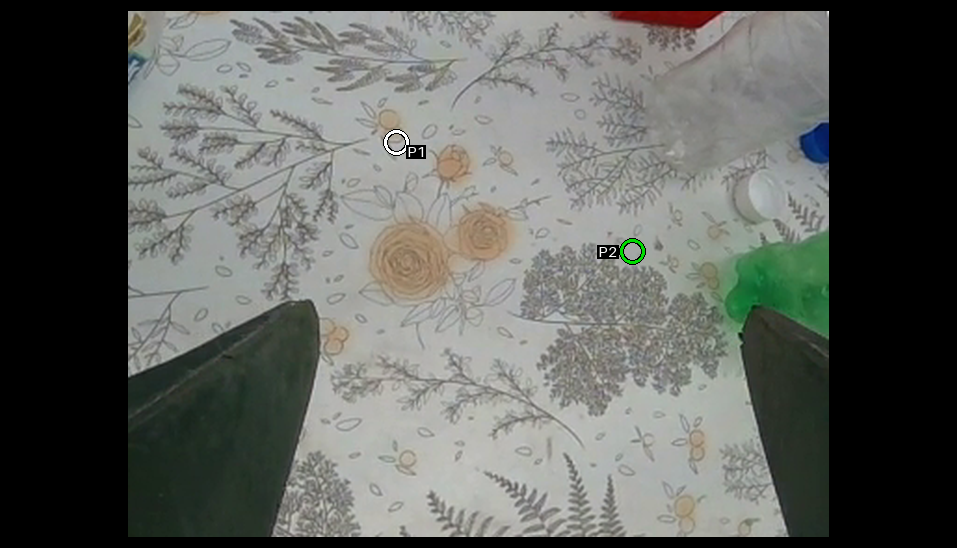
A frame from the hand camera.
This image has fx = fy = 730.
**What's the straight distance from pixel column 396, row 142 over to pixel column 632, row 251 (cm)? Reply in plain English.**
The segment joining pixel column 396, row 142 and pixel column 632, row 251 has a length of 14.3 cm.

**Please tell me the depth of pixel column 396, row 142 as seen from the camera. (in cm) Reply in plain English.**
The distance from the camera to pixel column 396, row 142 is 36.6 cm.

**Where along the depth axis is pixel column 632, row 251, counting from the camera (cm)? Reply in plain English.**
The z-distance from the camera to pixel column 632, row 251 is 40.5 cm.

